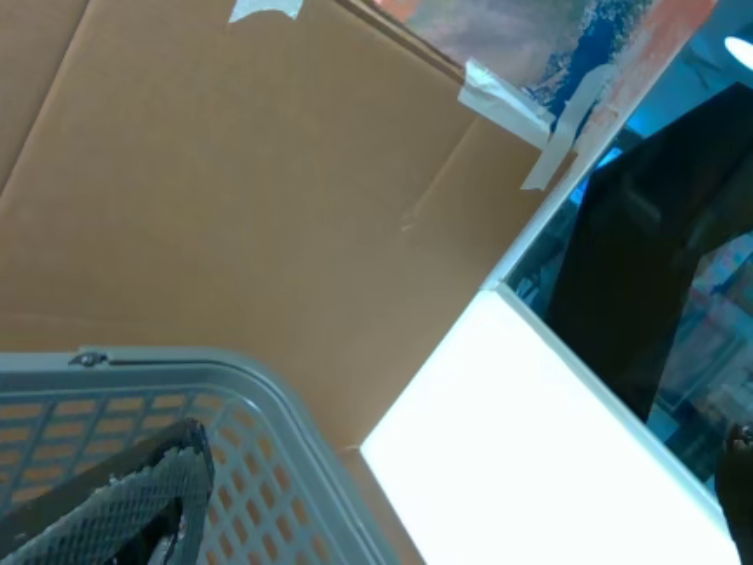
**Lateral shift needed to align the end effector with the grey basket located at (14, 418)?**
left 31.4 cm

**How far ahead of your fingertips is the grey basket located at (14, 418), counting only the way the gripper faces?**
~22.9 cm

